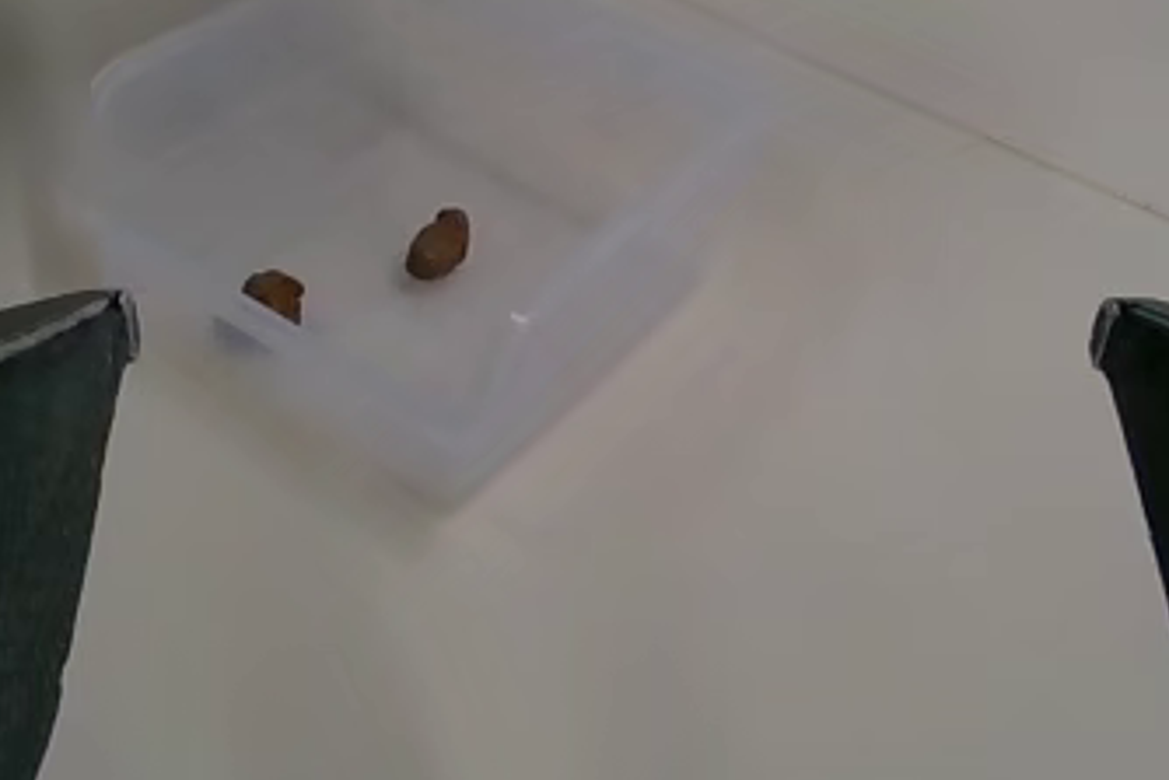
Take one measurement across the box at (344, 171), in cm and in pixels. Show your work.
Actual size ≈ 14.7 cm
Opposite edges: (109, 69), (668, 311)
Size in the image = sqrt((668 - 109)^2 + (311 - 69)^2) = 609 px
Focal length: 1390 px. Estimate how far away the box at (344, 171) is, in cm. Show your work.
Distance from the camera = focal length * actual size / size in the image = 1390 * 14.7 / 609 = 33.6 cm
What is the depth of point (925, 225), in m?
0.342
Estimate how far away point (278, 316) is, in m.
0.283
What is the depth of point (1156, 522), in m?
0.094
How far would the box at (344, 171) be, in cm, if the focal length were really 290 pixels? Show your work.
Distance from the camera = focal length * actual size / size in the image = 290 * 14.7 / 609 = 7.0 cm
